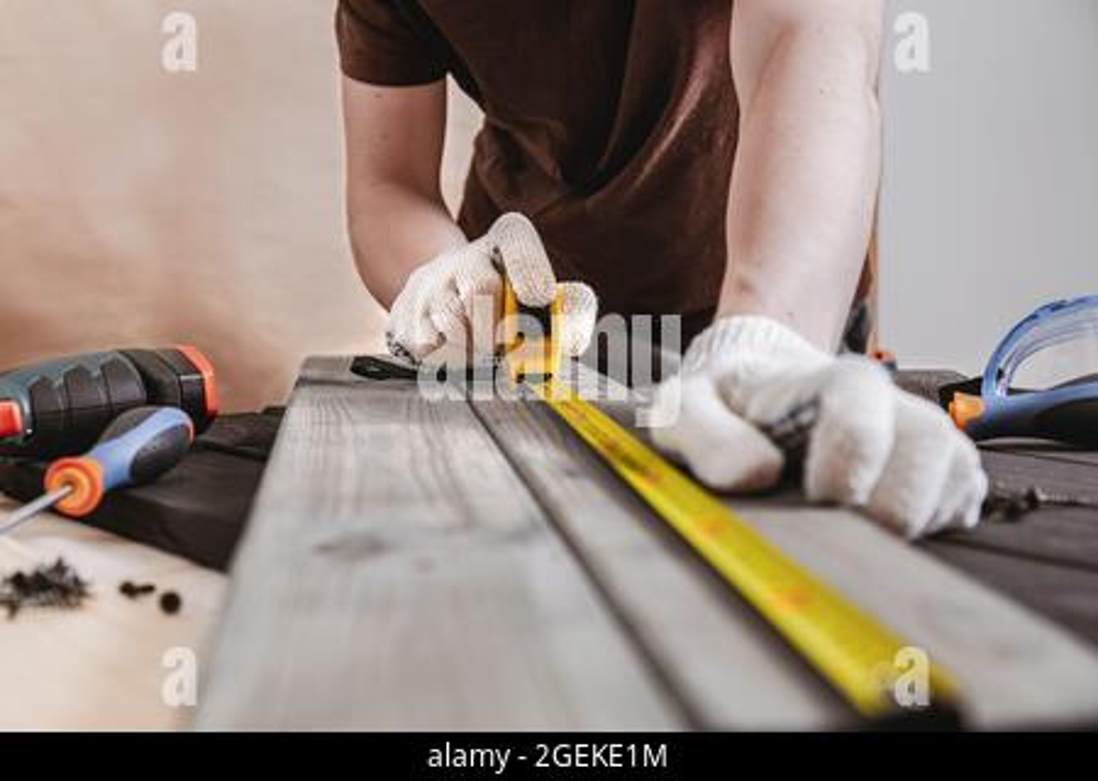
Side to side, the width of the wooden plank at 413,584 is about 5.0 inches.
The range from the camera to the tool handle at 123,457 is 37.2 inches.
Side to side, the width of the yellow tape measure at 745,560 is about 0.8 inches.
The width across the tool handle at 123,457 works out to 1.4 inches.
